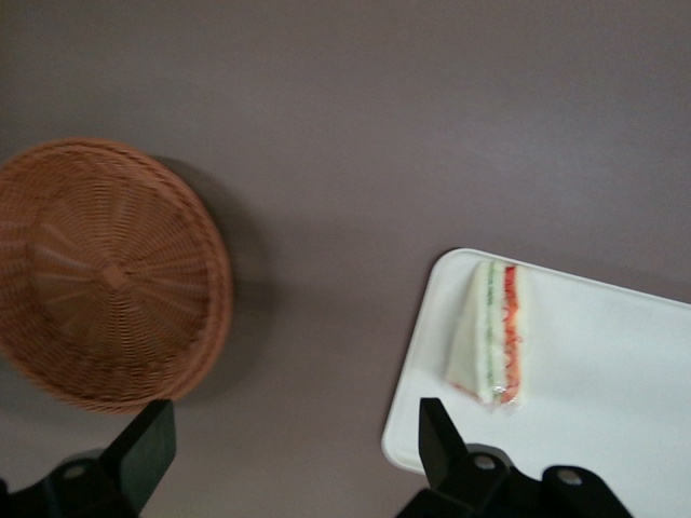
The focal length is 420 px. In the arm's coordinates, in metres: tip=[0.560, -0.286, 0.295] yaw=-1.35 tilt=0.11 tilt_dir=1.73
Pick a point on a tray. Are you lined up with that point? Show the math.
Tray: at (604, 378)
Where the gripper would land: (366, 269)
Offset right in the image ~ 0.256 m
Offset up in the image ~ -0.116 m
Image right, in the arm's axes = (cos(yaw), sin(yaw)) = (cos(-1.35), sin(-1.35)) = (0.219, -0.976)
Image up, in the arm's axes = (-sin(yaw), cos(yaw)) = (0.976, 0.219)
Move = offset right * image right + offset up * image up = 0.256 * (0.219, -0.976) + (-0.116) * (0.976, 0.219) = (-0.057, -0.275) m
Target = tip + move = (0.560, -0.286) + (-0.057, -0.275) = (0.503, -0.561) m
Distance to move = sqrt((-0.057)**2 + (-0.275)**2) = 0.281 m
Lined up (within 0.02 m)? 0.281 >= 0.02, so no
